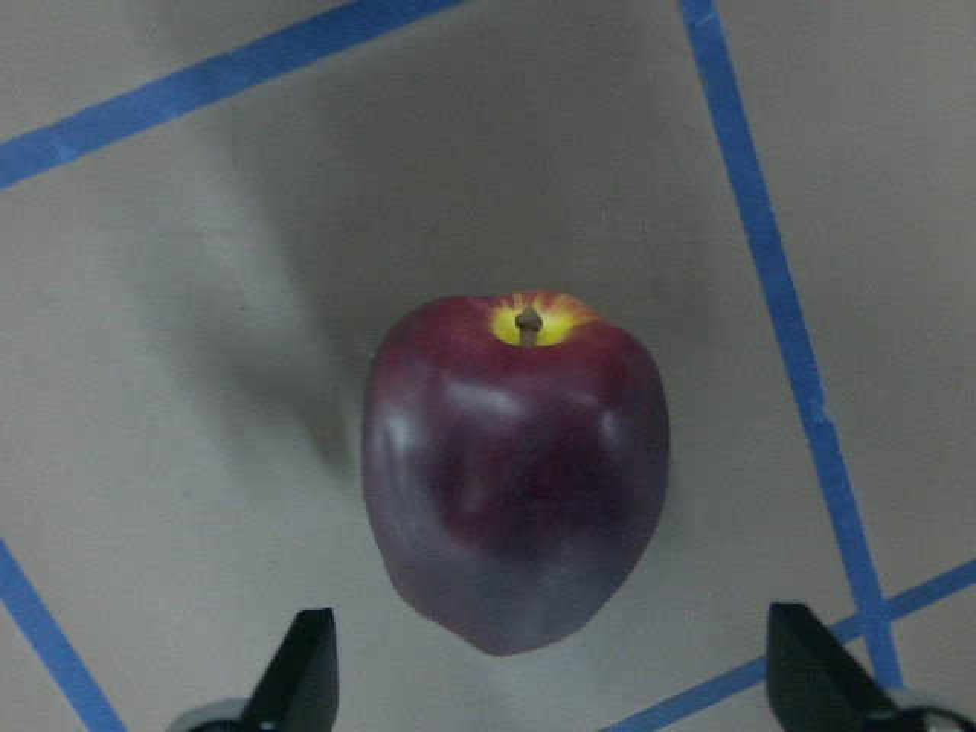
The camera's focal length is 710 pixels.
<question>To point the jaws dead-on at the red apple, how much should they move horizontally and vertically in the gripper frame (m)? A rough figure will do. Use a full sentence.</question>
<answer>To center the red apple on the tool axis, the gripper moves 0.01 metres left and 0.05 metres up.</answer>
